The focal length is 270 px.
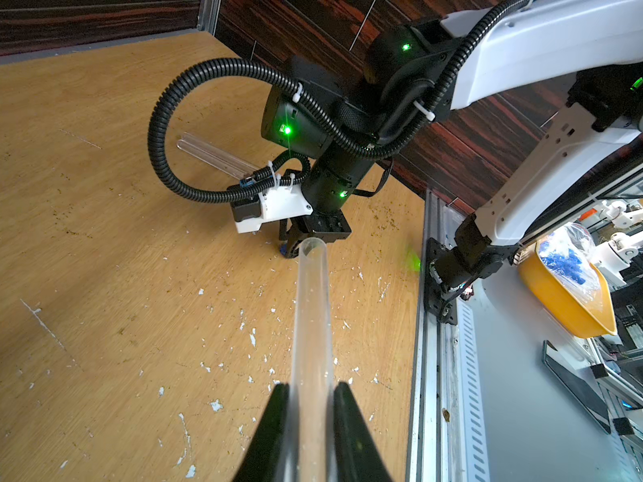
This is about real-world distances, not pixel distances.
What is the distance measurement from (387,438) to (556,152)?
0.398 meters

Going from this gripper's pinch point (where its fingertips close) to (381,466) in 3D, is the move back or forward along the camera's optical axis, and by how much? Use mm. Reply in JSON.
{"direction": "back", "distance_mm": 33}

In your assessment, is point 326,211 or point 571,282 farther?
point 571,282

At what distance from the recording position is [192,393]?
0.848 feet

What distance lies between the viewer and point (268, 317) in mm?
343

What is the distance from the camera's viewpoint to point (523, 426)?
18.46 inches

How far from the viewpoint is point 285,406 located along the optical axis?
0.240ft

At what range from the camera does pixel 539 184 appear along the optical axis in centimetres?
38.3

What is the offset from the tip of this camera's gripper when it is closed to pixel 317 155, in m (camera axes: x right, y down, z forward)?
(0.001, -0.127, 0.163)

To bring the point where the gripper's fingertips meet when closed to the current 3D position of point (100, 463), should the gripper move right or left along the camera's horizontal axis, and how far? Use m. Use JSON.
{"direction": "left", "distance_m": 0.170}

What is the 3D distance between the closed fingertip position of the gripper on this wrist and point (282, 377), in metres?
0.241

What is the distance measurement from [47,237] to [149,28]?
1.631 feet

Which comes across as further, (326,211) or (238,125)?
(238,125)

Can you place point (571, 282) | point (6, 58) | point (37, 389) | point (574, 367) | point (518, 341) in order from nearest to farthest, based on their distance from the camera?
point (37, 389) < point (6, 58) < point (518, 341) < point (574, 367) < point (571, 282)

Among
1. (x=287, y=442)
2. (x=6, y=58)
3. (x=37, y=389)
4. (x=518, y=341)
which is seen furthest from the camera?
(x=518, y=341)

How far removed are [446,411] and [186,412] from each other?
0.358 m

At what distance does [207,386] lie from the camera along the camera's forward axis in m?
0.268

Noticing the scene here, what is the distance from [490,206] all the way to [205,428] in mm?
485

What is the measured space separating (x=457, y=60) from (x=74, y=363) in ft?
1.304

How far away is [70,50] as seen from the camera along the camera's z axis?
1.372 ft

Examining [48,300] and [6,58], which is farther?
[6,58]

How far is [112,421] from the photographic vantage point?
21.8cm

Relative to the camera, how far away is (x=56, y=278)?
25.1 centimetres

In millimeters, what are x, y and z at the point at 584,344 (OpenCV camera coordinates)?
(681, 253, 738)

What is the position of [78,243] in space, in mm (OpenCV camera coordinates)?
(-262, 2, 276)

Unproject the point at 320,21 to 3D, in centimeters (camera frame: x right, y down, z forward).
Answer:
(-0.5, -47.7, 63.3)

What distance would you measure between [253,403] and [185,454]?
72mm
